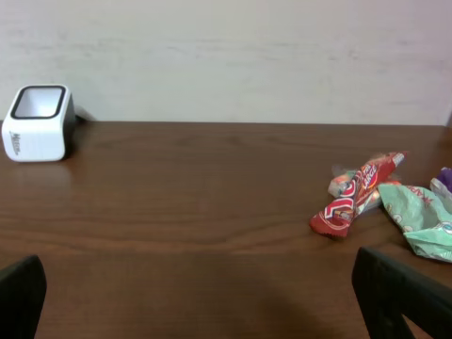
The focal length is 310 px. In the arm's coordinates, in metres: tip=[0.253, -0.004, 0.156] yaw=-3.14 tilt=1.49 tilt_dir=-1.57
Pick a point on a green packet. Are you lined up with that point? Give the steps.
Green packet: pixel (443, 239)
Spot straight below the gripper: below the image
Error right in the image ≈ 0.247 m
Error up in the image ≈ 0.163 m
Image right, in the arm's axes = (cos(yaw), sin(yaw)) = (cos(-3.14), sin(-3.14)) = (-1.000, -0.002)
Image up, in the arm's axes = (-sin(yaw), cos(yaw)) = (0.002, -1.000)
Move = error right · image right + error up · image up = 0.247 · (-1.000, -0.002) + 0.163 · (0.002, -1.000) = (-0.247, -0.163) m
Goal = tip + move = (0.253, -0.004) + (-0.247, -0.163) = (0.006, -0.167) m
Distance to move = √((-0.247)² + (-0.163)²) = 0.296 m
Lined up (within 0.02 m)? 0.296 ≥ 0.02, so no
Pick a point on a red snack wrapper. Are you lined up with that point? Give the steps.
Red snack wrapper: pixel (330, 221)
Spot straight below the gripper: below the image
Error right in the image ≈ 0.151 m
Error up in the image ≈ 0.200 m
Image right, in the arm's axes = (cos(yaw), sin(yaw)) = (cos(-3.14), sin(-3.14)) = (-1.000, -0.002)
Image up, in the arm's axes = (-sin(yaw), cos(yaw)) = (0.002, -1.000)
Move = error right · image right + error up · image up = 0.151 · (-1.000, -0.002) + 0.200 · (0.002, -1.000) = (-0.151, -0.200) m
Goal = tip + move = (0.253, -0.004) + (-0.151, -0.200) = (0.102, -0.204) m
Distance to move = √((-0.151)² + (-0.200)²) = 0.251 m
Lined up (within 0.02 m)? 0.251 ≥ 0.02, so no
